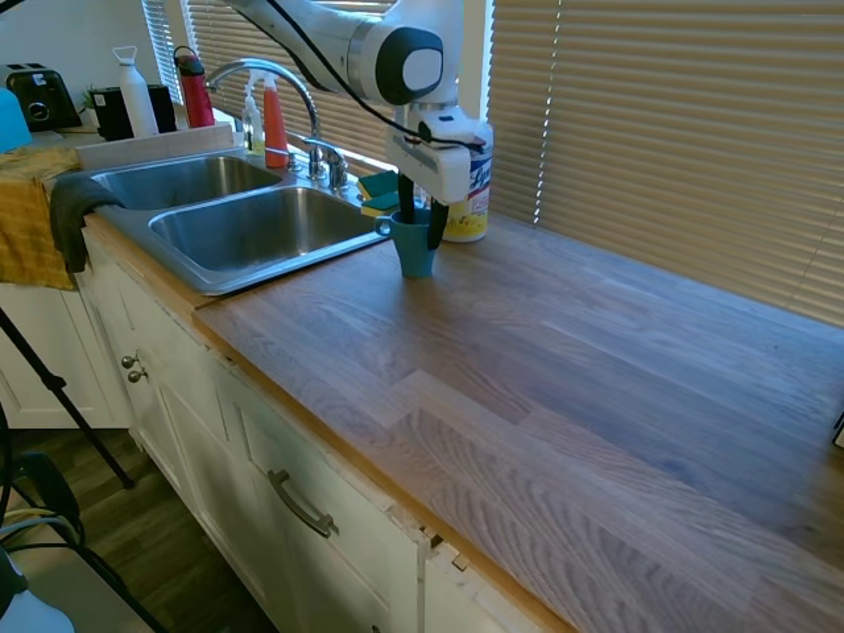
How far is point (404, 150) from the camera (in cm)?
78.1
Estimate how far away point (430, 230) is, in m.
0.781
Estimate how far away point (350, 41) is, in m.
0.592
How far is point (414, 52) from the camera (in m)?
0.586
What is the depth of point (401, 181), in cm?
83.2
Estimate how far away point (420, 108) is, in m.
0.683
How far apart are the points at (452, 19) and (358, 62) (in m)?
0.138
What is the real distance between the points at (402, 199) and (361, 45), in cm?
28.8
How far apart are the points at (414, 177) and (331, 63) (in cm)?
20.3
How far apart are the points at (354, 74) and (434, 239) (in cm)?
26.7
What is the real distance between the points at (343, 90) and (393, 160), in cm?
18.9
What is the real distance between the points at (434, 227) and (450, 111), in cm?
16.3
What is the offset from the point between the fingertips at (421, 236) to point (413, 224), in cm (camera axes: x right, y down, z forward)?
-1.3, -2.4, 2.9
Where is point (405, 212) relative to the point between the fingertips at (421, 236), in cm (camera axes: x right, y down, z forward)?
-2.6, -4.0, 0.8
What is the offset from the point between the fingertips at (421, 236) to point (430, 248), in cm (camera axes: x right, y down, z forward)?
1.4, 2.5, -4.1
